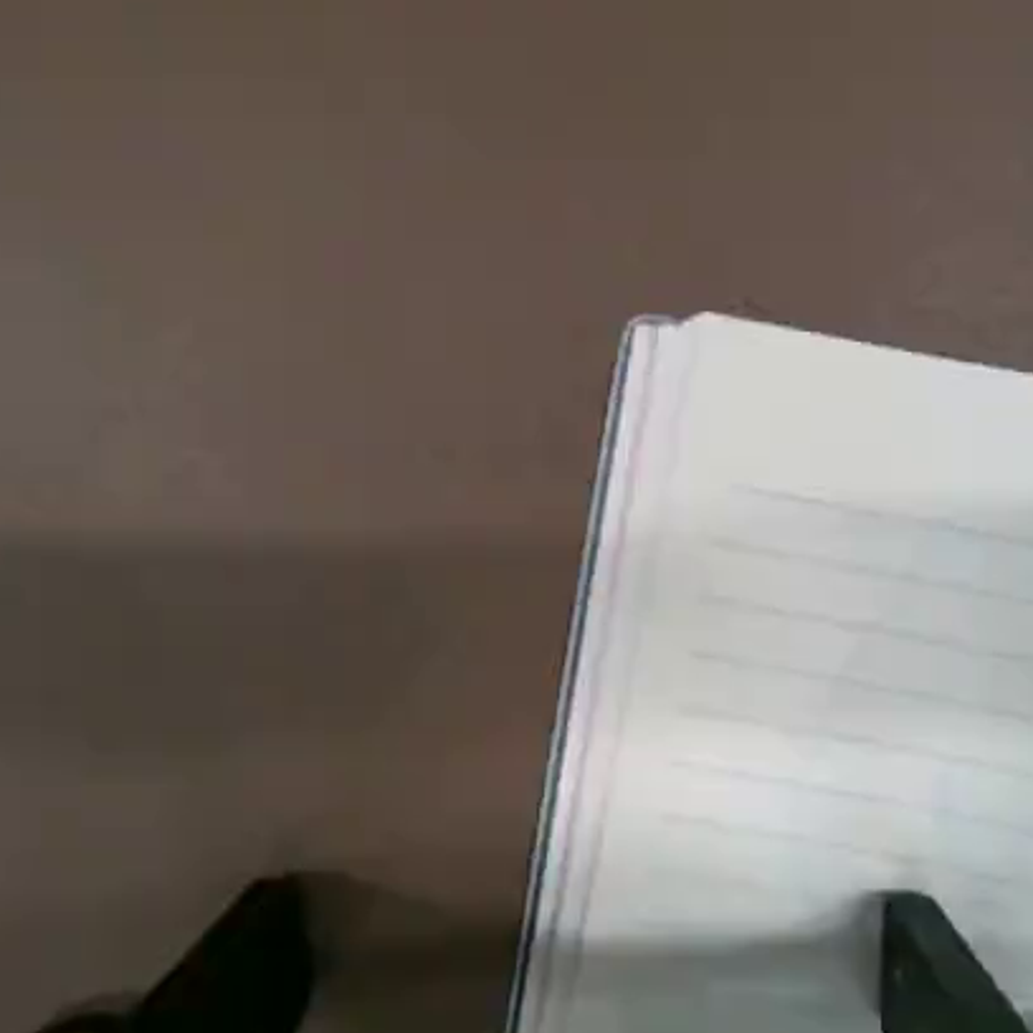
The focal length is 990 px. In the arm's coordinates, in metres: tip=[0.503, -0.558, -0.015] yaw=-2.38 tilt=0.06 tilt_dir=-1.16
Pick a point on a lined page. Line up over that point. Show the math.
Lined page: pixel (1026, 667)
Going straight down, the gripper lands at: (600, 897)
Error right in the picture: about 0.060 m
Error up in the picture: about 0.040 m
Picture right, in the arm's axes = (cos(yaw), sin(yaw)) = (cos(-2.38), sin(-2.38)) = (-0.724, -0.690)
Picture up, in the arm's axes = (-sin(yaw), cos(yaw)) = (0.690, -0.724)
Move = error right * picture right + error up * picture up = 0.060 * (-0.724, -0.690) + 0.040 * (0.690, -0.724) = (-0.016, -0.070) m
Target = tip + move = (0.503, -0.558) + (-0.016, -0.070) = (0.487, -0.628) m
Length of the move = sqrt((-0.016)^2 + (-0.070)^2) = 0.072 m
Lined up before the move (within 0.02 m)? 0.072 >= 0.02, so no
